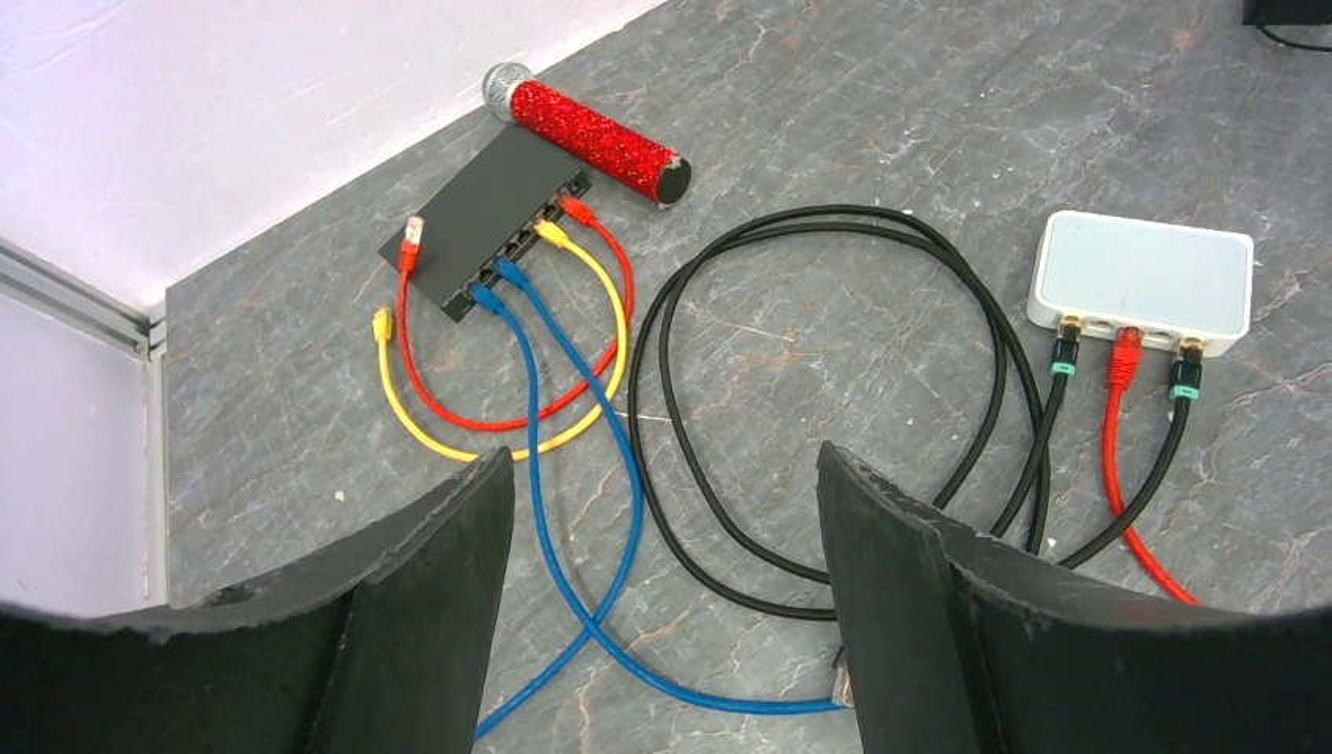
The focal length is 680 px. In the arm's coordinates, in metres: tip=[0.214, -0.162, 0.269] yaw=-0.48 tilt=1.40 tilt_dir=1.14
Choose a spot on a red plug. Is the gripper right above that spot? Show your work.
Red plug: at (1125, 354)
Going straight down, the gripper lands at: (803, 641)
Gap right in the image ≈ 0.190 m
Gap up in the image ≈ 0.136 m
Image right, in the arm's axes = (cos(yaw), sin(yaw)) = (cos(-0.48), sin(-0.48)) = (0.887, -0.462)
Image up, in the arm's axes = (-sin(yaw), cos(yaw)) = (0.462, 0.887)
Move = gap right * image right + gap up * image up = 0.190 * (0.887, -0.462) + 0.136 * (0.462, 0.887) = (0.231, 0.033) m
Goal = tip + move = (0.214, -0.162) + (0.231, 0.033) = (0.445, -0.129) m
Length of the move = sqrt(0.231^2 + 0.033^2) = 0.233 m
Lined up (within 0.02 m)? 0.233 >= 0.02, so no
